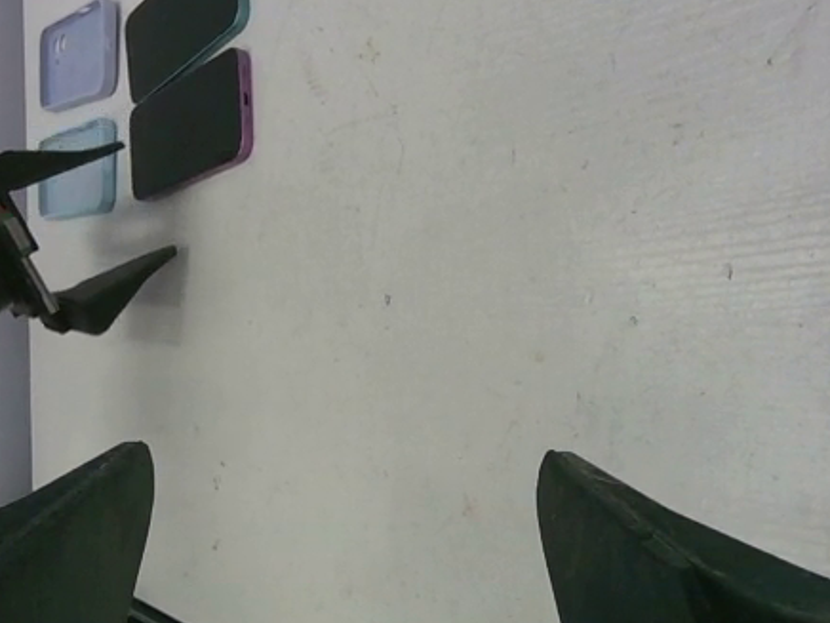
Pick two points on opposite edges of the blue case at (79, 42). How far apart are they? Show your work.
Actual size: about 8.2 cm
Edges: (79, 10), (79, 103)
Size in the image = 103 - 10 = 93 px
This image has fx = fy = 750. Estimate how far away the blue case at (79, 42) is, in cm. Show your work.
Distance = focal length * actual size / size in the image = 750 * 8.2 / 93 = 66.1 cm
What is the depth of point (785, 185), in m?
0.23
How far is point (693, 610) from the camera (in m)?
0.08
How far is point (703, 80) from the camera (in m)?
0.25
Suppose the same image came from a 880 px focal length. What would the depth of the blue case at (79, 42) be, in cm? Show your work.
Distance = focal length * actual size / size in the image = 880 * 8.2 / 93 = 77.6 cm
